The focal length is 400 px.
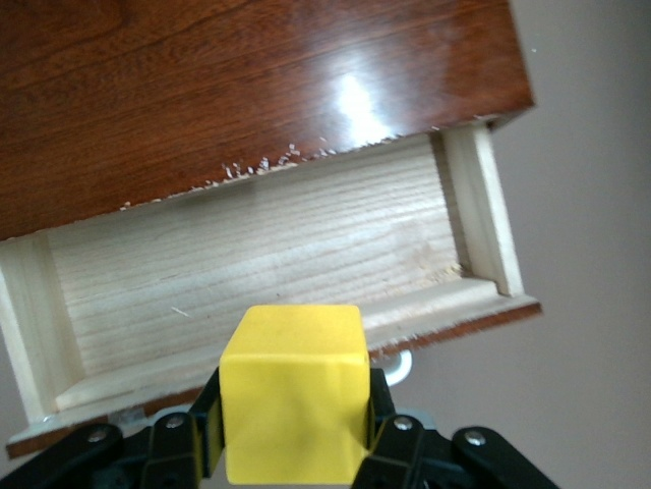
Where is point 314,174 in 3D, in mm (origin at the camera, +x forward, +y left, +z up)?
(303, 10, 55)

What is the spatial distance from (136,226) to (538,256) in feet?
1.341

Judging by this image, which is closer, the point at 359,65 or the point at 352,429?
the point at 352,429

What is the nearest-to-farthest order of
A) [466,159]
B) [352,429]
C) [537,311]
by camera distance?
[352,429] < [537,311] < [466,159]

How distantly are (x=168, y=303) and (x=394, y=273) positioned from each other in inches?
6.79

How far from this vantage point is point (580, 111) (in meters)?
0.447

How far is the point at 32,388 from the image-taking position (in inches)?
9.68

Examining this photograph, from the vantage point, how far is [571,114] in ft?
1.463

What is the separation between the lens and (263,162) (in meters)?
0.216

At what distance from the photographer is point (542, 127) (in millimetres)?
443

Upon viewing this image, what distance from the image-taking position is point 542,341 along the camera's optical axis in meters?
0.440

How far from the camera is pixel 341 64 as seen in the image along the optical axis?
0.223 m

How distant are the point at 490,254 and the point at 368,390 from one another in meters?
0.189

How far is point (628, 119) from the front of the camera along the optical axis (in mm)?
450

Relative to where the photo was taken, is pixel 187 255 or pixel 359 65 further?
pixel 187 255

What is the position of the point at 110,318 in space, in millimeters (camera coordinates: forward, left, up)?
(291, 162, -54)

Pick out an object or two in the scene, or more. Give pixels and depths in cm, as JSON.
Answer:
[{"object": "yellow block", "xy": [295, 392], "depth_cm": 12.9}]

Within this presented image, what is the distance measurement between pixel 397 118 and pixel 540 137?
0.990 feet
